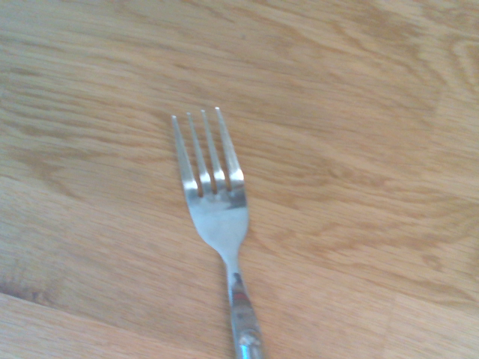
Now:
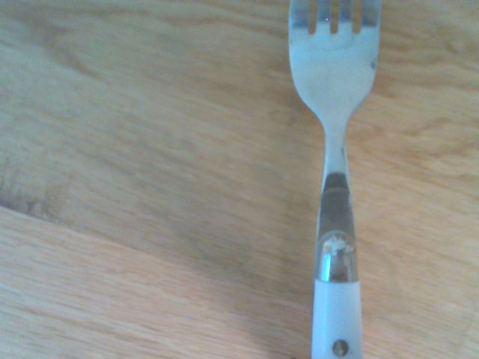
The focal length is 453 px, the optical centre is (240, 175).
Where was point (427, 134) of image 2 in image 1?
[326, 234]
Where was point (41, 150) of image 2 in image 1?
[42, 254]
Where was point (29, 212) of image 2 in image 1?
[34, 300]
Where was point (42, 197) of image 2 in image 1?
[43, 288]
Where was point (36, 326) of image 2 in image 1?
out of view
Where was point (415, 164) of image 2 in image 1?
[318, 255]
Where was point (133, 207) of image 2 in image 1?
[112, 294]
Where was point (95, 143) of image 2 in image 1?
[82, 247]
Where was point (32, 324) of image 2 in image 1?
out of view
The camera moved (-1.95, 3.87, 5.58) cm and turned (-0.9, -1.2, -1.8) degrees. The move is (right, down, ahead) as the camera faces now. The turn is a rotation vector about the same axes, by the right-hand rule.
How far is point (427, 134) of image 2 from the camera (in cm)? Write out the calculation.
Match in image 1: (326, 234)
Lens distortion: small
Corrected for the turn = (326, 234) rotated by (0.9, 1.2, 1.8) degrees = (334, 230)
Shift in y = 230 - 134 = 96 px
Pixels from centre = 230 - 175 = 55 px
Depth = (focal length * move down - pixels from centre * move ahead) / shift = (453 * 3.87 - 55 * 5.58) / 96 = (1753.11 - 306.9) / 96 = 1446.21 / 96 = 15.1 cm
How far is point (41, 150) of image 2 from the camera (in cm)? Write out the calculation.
Match in image 1: (42, 254)
Lens distortion: small
Corrected for the turn = (42, 254) rotated by (0.9, 1.2, 1.8) degrees = (51, 240)
Shift in y = 240 - 150 = 90 px
Pixels from centre = 240 - 175 = 65 px
Depth = (focal length * move down - pixels from centre * move ahead) / shift = (453 * 3.87 - 65 * 5.58) / 90 = (1753.11 - 362.7) / 90 = 1390.41 / 90 = 15.4 cm
